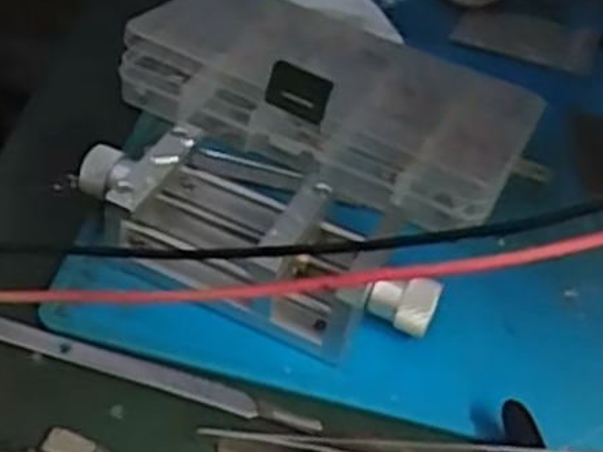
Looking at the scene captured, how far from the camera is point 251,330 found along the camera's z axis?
0.332 meters

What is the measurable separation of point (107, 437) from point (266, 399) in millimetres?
54

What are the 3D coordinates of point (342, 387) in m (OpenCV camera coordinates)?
(0.014, 0.054, 0.325)

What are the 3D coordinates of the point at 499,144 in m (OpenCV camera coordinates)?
(0.083, -0.035, 0.411)

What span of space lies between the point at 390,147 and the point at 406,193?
0.069 ft

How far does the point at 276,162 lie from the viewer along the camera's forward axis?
1.316 feet

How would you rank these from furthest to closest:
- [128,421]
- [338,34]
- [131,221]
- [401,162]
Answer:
1. [338,34]
2. [401,162]
3. [131,221]
4. [128,421]

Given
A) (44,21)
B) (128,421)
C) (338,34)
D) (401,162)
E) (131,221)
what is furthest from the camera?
(44,21)

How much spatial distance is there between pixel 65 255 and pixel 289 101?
109 millimetres

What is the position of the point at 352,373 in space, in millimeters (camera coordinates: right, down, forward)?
(17, 50, 328)

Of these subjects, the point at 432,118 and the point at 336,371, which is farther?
the point at 432,118

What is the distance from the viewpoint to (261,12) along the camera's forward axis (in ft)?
1.518

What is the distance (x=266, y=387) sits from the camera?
323 mm

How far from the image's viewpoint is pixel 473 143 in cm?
40.9

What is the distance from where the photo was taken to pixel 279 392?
32.2cm

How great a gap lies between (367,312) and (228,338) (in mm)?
50

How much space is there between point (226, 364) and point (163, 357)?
2.1cm

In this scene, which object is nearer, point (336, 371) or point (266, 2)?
point (336, 371)

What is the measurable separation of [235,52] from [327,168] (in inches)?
2.79

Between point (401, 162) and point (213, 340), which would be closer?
point (213, 340)

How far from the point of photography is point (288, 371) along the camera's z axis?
32.7cm

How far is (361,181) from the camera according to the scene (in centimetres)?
38.9

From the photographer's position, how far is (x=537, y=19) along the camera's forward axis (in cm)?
50.5
